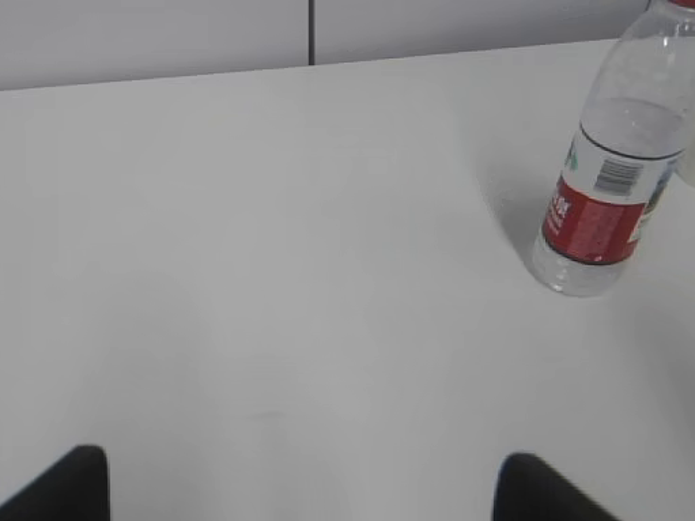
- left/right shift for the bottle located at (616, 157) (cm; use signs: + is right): 18.0
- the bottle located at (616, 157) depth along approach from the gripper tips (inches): 11.4
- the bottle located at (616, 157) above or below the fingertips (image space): above
